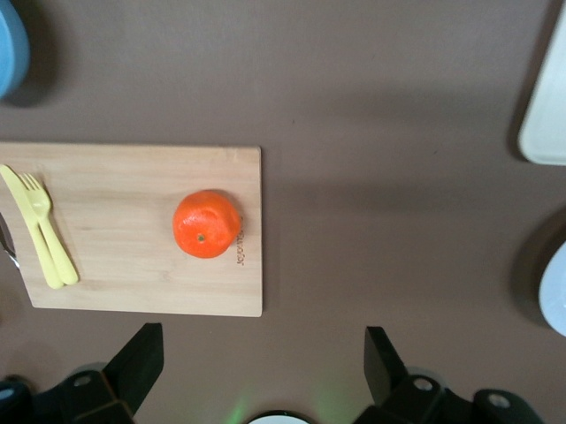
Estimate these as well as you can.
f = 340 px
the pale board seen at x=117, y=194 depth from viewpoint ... 41.0 cm
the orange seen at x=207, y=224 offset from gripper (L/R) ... 7.3 cm to the left
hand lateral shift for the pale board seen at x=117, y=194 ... 19.3 cm to the left
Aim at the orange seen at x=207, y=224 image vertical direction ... up
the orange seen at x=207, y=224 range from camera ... 36.5 cm
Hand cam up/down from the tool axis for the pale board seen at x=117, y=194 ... up
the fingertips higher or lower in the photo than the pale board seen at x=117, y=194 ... lower
